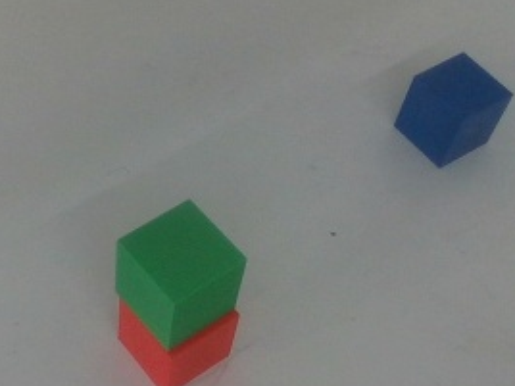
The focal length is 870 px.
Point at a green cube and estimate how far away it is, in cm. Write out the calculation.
Position in the image: (179, 258)
Opposite edges: (129, 304), (229, 240)
Apparent span = √((229 − 129)² + (304 − 240)²) = 119 px
Actual span ≈ 6.7 cm
Distance from the camera = focal length × actual span ÷ apparent span = 870 × 6.7 ÷ 119 = 49.0 cm
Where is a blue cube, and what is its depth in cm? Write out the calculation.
Position in the image: (456, 100)
Opposite edges: (417, 144), (485, 72)
Apparent span = √((485 − 417)² + (144 − 72)²) = 99 px
Actual span ≈ 6.8 cm
Distance from the camera = focal length × actual span ÷ apparent span = 870 × 6.8 ÷ 99 = 59.8 cm
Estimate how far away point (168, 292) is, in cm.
44.3
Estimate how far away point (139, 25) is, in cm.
71.9
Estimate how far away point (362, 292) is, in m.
0.578
